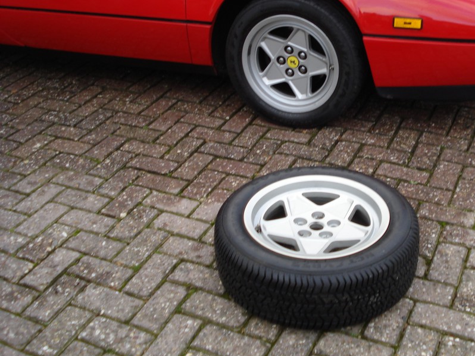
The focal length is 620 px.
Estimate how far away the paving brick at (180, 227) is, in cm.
304.5
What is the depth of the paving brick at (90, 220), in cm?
308.8
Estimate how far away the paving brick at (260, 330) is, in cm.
244.1
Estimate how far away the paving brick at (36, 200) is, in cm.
326.8
